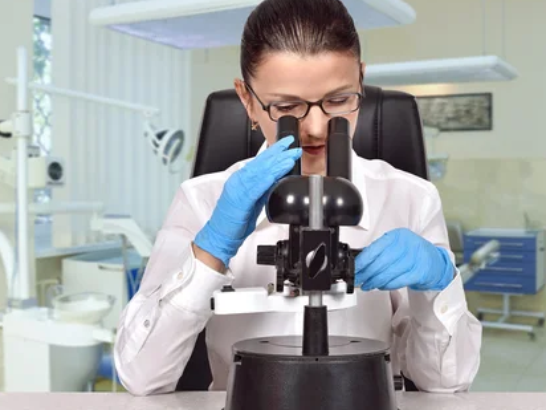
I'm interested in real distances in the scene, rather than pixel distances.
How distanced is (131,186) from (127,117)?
41 cm

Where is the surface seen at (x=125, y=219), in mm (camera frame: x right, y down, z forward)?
(-646, 64, 3408)

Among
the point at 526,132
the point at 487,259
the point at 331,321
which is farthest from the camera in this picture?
the point at 526,132

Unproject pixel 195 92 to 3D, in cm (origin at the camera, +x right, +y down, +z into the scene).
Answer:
(-60, -87, 596)

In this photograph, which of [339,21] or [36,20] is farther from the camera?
[36,20]

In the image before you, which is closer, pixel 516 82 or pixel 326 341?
pixel 326 341

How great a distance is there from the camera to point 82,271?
157 inches

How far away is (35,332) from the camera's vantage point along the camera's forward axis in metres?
2.77

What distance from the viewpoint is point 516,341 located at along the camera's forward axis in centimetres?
607

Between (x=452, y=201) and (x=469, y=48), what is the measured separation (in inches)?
55.5

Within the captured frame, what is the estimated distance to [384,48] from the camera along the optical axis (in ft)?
23.8

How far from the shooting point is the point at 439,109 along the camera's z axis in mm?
7081

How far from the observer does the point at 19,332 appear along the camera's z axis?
9.22 ft

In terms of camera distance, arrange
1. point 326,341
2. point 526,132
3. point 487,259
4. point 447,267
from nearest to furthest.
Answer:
point 326,341 → point 447,267 → point 487,259 → point 526,132

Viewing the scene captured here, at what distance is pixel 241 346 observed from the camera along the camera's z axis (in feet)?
2.73

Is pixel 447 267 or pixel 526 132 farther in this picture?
pixel 526 132

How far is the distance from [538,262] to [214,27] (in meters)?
4.31

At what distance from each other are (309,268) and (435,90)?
666 cm

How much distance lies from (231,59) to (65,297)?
12.1 ft

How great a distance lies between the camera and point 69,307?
275 cm

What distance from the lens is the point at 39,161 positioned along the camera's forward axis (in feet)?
10.2

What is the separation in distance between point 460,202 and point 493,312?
3.38ft

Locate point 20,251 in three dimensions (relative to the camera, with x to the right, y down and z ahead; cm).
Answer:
(-94, 17, 291)
